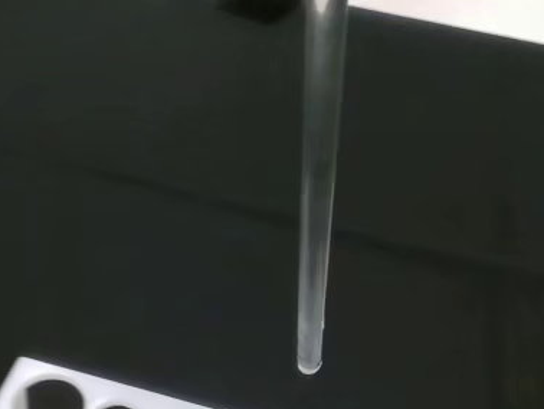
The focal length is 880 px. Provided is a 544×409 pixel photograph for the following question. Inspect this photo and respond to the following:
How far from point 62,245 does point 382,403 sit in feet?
0.745

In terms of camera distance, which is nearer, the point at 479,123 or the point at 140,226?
the point at 140,226

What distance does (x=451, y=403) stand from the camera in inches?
20.60

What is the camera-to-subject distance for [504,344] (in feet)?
1.851

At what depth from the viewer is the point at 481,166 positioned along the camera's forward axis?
704 millimetres

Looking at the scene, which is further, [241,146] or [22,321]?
[241,146]

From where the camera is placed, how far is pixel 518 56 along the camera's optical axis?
84.7 centimetres

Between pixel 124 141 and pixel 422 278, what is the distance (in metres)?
0.244

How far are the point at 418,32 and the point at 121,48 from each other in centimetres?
29.1

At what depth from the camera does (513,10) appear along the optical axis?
2.538 meters

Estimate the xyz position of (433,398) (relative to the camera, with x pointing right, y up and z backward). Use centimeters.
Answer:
(9.4, -11.3, -52.4)

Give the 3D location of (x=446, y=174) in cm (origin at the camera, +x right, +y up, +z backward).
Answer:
(13.5, 2.3, -69.0)

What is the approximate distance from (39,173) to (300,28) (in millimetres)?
322

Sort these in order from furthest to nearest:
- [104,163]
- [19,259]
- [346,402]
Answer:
1. [104,163]
2. [19,259]
3. [346,402]

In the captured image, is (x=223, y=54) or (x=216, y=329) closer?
(x=216, y=329)

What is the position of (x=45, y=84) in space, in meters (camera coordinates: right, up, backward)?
(-0.186, 0.099, -0.710)

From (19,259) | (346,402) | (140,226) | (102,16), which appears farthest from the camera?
(102,16)

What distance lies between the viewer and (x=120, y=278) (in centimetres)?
55.9

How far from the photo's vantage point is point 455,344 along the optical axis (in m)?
0.557

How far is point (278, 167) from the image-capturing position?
0.668 meters

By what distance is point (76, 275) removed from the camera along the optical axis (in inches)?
21.90

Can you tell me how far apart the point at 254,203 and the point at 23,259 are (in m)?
0.167

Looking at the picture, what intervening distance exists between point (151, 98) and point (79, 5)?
0.164 m
